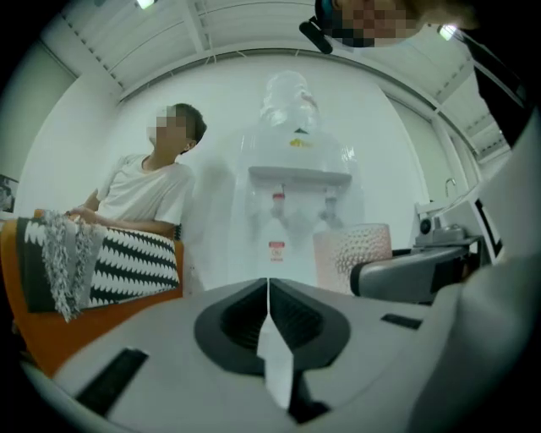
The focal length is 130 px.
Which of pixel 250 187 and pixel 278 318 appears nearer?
pixel 278 318

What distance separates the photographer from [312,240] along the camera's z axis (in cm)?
27.1

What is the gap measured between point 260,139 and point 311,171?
0.466 feet

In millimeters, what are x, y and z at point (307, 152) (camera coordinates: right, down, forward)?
(83, -148, 269)

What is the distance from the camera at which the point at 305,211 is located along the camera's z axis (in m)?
0.28

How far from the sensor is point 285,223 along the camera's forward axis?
276 mm

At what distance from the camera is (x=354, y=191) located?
0.27 metres

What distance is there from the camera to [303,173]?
0.901 ft

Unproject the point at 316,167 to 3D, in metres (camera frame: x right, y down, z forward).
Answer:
(0.101, -0.110, 0.263)

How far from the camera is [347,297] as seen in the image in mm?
67

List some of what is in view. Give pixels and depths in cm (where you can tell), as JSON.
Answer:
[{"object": "dispenser", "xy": [296, 194], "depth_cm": 28.7}, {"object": "cup", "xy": [353, 254]}]

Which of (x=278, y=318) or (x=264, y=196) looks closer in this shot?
(x=278, y=318)

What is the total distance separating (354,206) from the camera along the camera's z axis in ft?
0.87

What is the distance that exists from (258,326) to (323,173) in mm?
292

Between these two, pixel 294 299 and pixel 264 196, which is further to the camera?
pixel 264 196

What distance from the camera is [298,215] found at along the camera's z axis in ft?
0.92

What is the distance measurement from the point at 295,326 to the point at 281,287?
29 millimetres

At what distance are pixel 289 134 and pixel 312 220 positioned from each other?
8.60 inches
